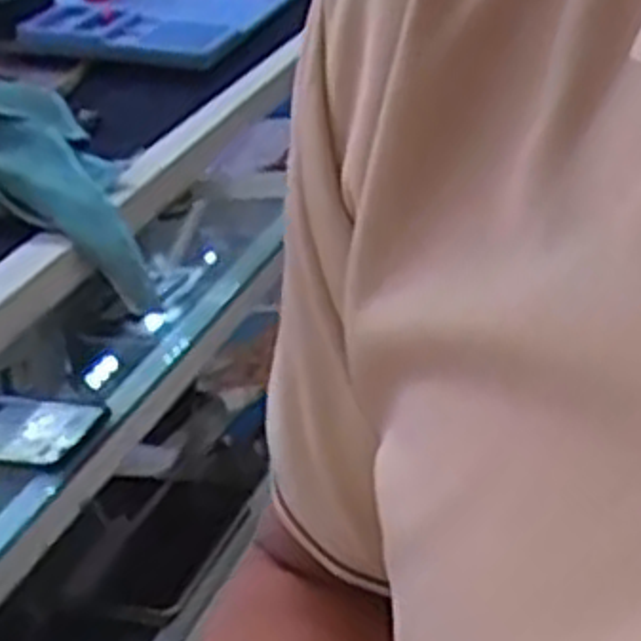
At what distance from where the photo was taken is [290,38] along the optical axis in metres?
0.921

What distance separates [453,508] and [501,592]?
22mm

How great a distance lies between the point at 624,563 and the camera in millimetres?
206

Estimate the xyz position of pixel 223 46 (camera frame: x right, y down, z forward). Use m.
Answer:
(-0.071, -0.202, 0.898)

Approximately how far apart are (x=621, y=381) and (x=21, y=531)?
0.617 metres

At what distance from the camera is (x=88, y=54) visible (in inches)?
34.68

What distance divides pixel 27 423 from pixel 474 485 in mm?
656

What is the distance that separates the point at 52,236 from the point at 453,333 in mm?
454

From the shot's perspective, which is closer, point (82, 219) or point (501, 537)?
point (501, 537)

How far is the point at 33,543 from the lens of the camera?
2.537 feet

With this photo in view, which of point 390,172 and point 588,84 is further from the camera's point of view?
point 390,172

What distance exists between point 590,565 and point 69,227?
1.654 ft

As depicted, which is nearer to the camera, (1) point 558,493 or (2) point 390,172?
(1) point 558,493

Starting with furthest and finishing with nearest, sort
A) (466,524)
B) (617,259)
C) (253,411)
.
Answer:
(253,411) → (466,524) → (617,259)

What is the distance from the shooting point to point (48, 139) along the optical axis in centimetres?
72.1

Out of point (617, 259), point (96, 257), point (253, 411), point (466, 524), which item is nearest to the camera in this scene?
point (617, 259)

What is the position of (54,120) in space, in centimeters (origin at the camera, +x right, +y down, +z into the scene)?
(-16.1, -12.1, 73.8)

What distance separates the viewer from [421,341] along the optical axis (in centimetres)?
25.4

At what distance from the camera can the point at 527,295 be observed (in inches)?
9.08

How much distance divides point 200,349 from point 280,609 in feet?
1.862

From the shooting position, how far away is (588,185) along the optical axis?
225 mm

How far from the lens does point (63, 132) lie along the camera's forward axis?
2.423ft

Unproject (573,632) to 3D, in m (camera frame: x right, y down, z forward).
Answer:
(0.045, 0.055, 0.212)
